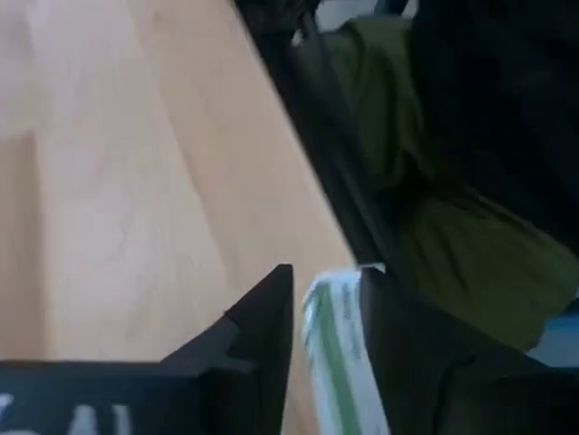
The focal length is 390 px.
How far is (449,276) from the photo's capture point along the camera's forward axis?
0.34 meters

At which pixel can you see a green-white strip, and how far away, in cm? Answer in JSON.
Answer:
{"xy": [334, 352], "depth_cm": 16.0}

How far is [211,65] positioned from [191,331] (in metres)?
0.14

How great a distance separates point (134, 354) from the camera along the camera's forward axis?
0.14 m

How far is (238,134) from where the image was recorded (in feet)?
0.64

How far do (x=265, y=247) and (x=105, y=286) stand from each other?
0.216 ft

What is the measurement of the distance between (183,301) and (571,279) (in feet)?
1.17

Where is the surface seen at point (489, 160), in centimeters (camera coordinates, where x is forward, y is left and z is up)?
(35.0, -18.2, 5.2)

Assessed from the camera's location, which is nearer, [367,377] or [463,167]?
[367,377]

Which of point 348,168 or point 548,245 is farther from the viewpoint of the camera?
point 548,245

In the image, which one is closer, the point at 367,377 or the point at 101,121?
the point at 367,377

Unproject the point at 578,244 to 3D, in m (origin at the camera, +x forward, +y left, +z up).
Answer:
(0.336, -0.256, -0.024)

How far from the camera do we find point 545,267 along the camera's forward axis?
0.34 meters

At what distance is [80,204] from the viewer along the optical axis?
16.1 cm

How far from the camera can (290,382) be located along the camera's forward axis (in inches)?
6.04

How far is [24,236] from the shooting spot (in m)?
0.15

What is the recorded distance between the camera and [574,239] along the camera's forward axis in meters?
0.33

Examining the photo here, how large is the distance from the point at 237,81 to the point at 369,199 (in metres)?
0.09
